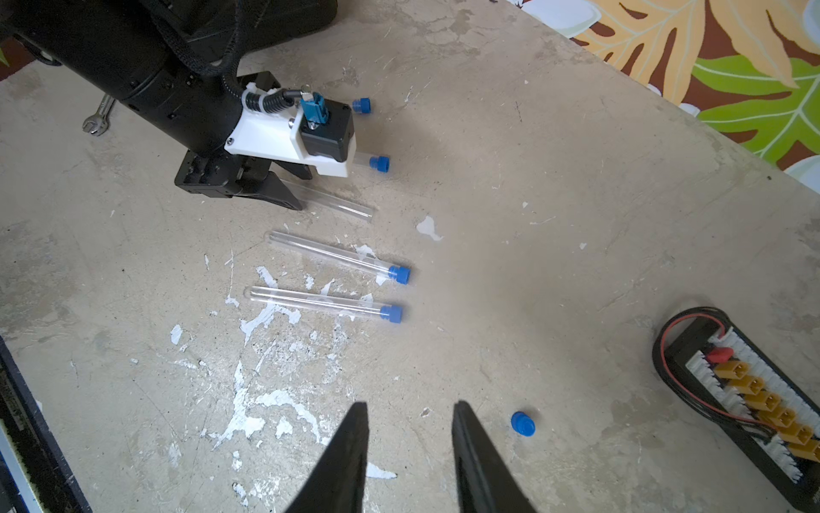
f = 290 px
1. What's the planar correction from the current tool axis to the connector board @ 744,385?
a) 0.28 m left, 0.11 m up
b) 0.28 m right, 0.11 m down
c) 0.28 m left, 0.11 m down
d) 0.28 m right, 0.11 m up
b
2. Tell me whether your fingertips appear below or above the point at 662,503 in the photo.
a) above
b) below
a
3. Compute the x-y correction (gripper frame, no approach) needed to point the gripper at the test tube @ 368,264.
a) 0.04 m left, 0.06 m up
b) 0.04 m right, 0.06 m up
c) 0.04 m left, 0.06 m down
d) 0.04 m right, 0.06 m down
c
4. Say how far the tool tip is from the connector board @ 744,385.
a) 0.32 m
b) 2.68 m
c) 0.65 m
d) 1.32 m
a
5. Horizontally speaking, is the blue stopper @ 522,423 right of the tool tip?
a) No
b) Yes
b
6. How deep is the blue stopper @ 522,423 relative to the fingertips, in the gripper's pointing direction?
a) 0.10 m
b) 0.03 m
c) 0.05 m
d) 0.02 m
a
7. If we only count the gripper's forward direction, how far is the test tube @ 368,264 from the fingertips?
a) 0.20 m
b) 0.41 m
a
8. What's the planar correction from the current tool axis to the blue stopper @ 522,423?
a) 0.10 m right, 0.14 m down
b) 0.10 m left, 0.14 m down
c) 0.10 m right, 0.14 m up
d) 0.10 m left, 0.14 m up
a
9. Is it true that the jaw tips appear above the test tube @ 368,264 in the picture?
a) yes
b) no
b
